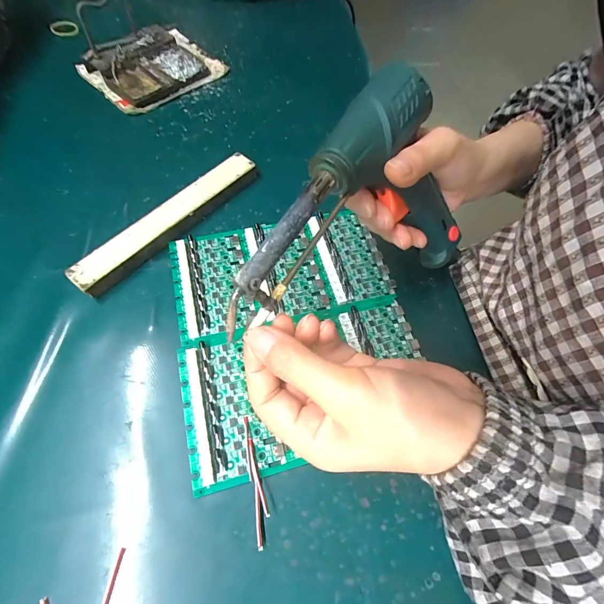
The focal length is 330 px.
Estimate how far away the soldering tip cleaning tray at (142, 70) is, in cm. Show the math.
Edges: (75, 64), (228, 72)
Real size ≈ 19.5 cm
Size in the image = √((228 − 75)² + (72 − 64)²) = 153 px
Depth = focal length × real size ÷ size in the image = 330 × 19.5 ÷ 153 = 42.1 cm
